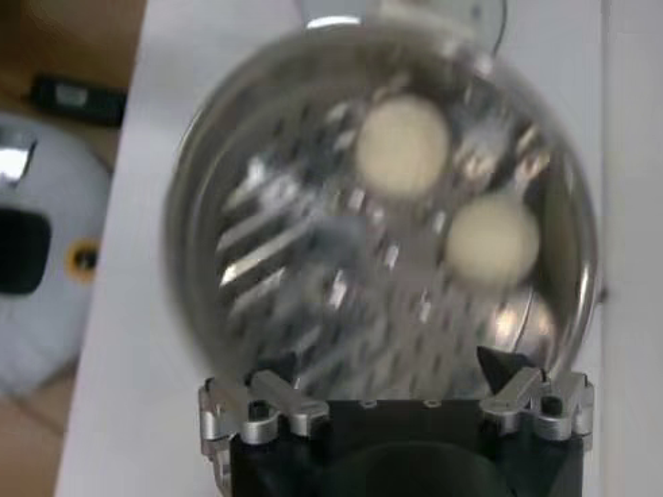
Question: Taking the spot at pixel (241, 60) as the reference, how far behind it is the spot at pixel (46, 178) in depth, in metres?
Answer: 0.416

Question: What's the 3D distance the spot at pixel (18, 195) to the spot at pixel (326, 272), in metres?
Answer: 0.849

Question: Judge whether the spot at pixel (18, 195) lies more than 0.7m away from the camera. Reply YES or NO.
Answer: YES

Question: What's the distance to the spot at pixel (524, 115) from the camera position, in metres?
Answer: 0.332

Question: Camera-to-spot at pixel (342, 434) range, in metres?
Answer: 0.146

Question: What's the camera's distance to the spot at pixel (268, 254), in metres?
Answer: 0.347

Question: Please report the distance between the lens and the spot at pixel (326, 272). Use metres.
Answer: 0.351

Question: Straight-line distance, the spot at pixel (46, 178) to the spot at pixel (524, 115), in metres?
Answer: 0.944

